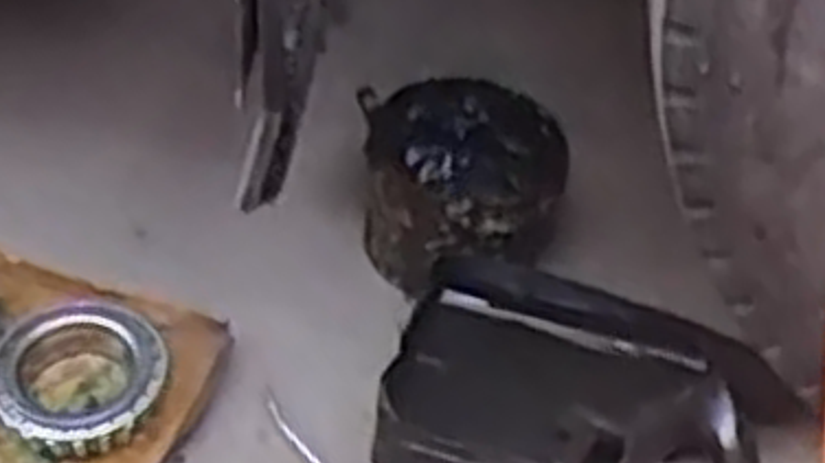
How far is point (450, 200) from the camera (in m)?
1.293
